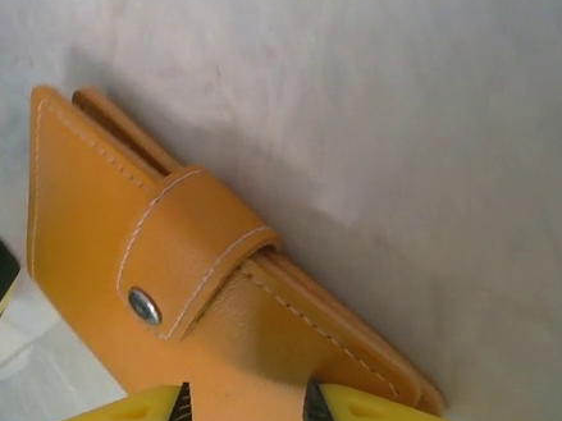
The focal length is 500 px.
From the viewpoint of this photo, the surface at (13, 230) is 184 millimeters away.
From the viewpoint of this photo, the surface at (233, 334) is 98 millimeters away.
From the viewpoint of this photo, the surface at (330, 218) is 92 millimeters away.
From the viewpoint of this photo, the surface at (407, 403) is 83 millimeters away.
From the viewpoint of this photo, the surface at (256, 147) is 97 millimeters away.
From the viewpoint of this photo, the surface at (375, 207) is 86 millimeters away.
